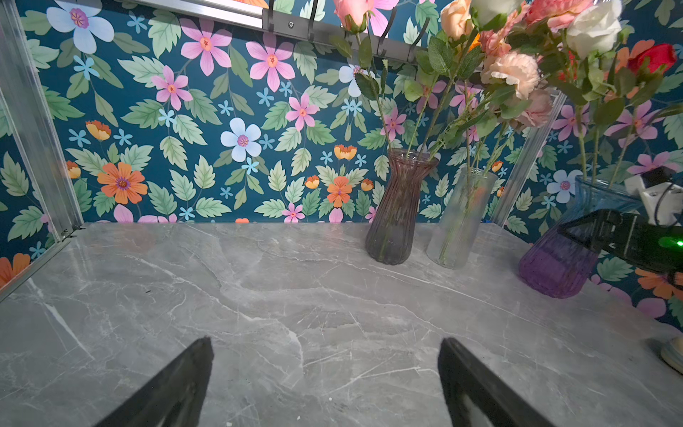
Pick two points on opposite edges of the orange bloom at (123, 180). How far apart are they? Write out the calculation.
Real size ≈ 6.8 cm
Edge pixels: (113, 196), (131, 170)
Size in the image = sqrt((131 - 113)^2 + (196 - 170)^2) = 32 px
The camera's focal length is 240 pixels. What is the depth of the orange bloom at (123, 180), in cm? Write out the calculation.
Distance = focal length * real size / size in the image = 240 * 6.8 / 32 = 51.0 cm
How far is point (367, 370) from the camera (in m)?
0.31
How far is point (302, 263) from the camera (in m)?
0.48
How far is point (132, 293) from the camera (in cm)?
36.0
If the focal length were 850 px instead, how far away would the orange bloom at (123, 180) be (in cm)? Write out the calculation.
Distance = focal length * real size / size in the image = 850 * 6.8 / 32 = 180.6 cm
